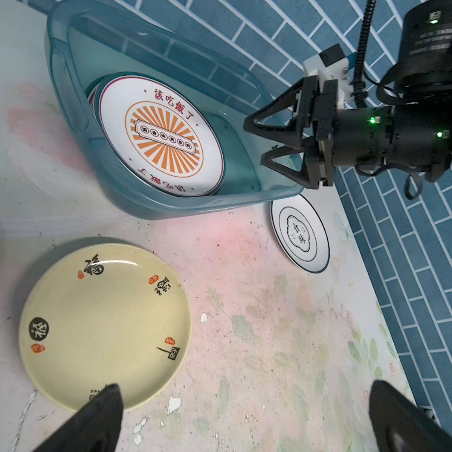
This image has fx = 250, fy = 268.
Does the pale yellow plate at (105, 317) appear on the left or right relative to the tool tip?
Left.
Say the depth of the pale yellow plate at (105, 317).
25.4 cm.
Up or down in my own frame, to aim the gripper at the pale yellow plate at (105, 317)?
Down.
